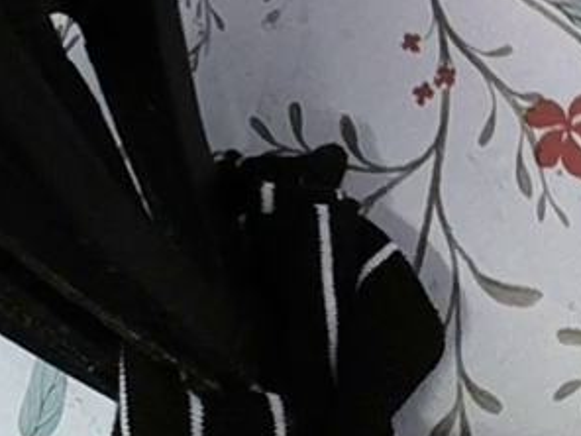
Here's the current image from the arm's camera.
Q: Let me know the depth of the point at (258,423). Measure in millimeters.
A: 83
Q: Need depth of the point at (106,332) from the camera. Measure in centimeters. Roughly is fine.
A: 9
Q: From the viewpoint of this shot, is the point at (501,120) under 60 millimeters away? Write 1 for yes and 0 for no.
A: 0
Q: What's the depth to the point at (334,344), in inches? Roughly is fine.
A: 4
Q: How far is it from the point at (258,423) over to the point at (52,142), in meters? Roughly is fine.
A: 0.04
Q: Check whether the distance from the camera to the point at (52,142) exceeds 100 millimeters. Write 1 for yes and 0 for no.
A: 0
